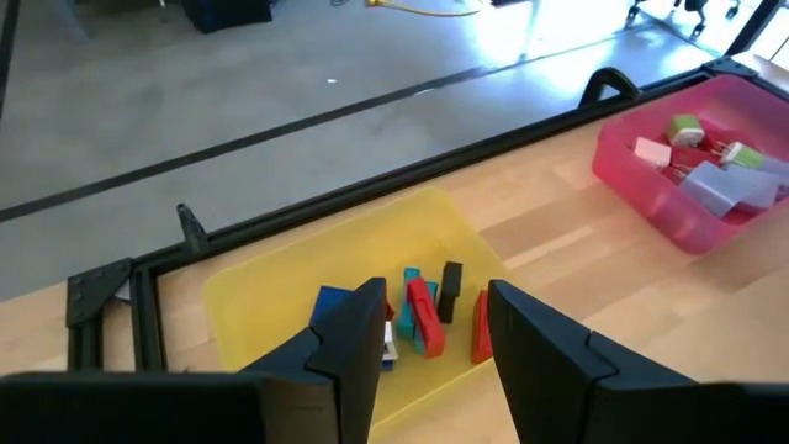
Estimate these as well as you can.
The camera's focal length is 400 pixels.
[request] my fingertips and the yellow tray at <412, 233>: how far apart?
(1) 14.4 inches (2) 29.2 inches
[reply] 1
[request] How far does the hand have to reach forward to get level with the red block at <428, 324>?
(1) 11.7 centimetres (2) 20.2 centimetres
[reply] 2
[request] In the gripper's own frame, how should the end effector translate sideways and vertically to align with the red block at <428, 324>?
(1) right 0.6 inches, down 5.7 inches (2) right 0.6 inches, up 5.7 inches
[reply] 1
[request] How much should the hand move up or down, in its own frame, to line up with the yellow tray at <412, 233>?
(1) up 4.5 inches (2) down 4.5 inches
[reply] 2
